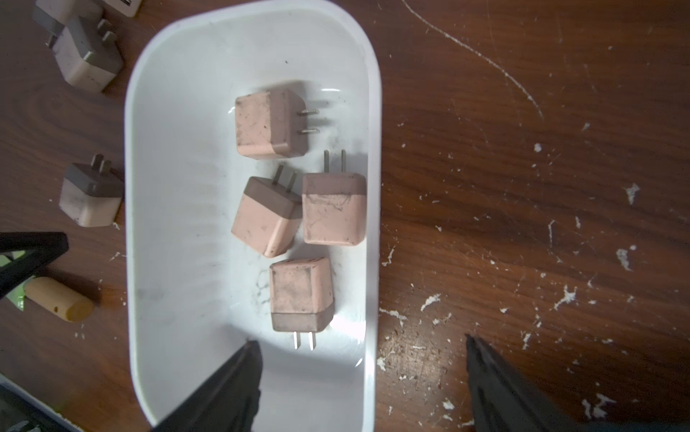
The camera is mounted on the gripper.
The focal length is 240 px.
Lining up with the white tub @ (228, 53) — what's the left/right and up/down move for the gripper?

Left by 3 in, up by 4 in.

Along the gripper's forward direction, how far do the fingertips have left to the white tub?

5 in.

